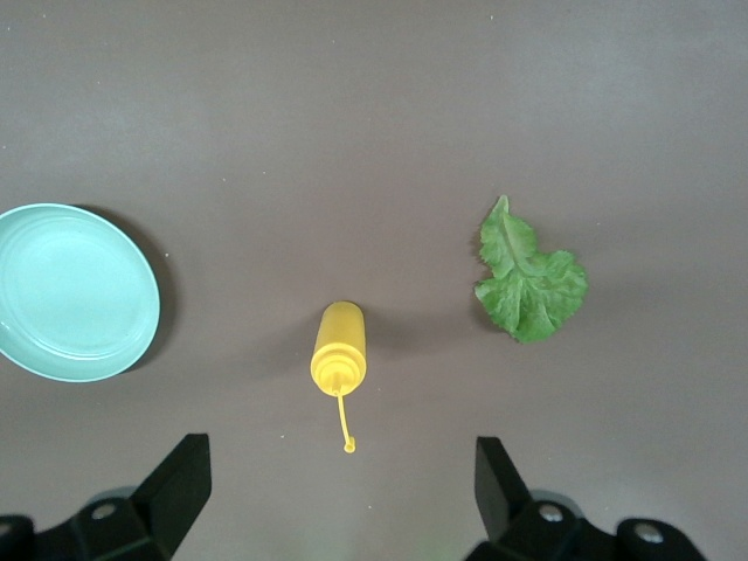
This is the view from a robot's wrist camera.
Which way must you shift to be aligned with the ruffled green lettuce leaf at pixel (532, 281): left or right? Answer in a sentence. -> To bring the tool in line with the ruffled green lettuce leaf at pixel (532, 281), nudge it right.
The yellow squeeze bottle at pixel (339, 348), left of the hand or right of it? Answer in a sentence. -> Relative to the end effector, the yellow squeeze bottle at pixel (339, 348) falls on the left.
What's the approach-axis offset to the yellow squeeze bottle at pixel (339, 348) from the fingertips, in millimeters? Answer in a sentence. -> The gripper's remaining advance to be level with the yellow squeeze bottle at pixel (339, 348) is 219 mm.
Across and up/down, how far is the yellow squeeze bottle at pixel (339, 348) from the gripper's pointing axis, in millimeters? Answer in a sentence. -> Aligning the claw with the yellow squeeze bottle at pixel (339, 348) in gripper coordinates takes 19 mm to the left and 22 mm down.
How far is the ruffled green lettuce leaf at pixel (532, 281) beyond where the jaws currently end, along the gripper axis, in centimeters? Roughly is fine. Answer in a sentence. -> Ignoring sideways offset, the ruffled green lettuce leaf at pixel (532, 281) is ahead of the fingertips along the tool axis by 35 cm.
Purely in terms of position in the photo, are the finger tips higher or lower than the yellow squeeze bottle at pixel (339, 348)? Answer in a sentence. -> In the photo, the finger tips appear lower than the yellow squeeze bottle at pixel (339, 348).
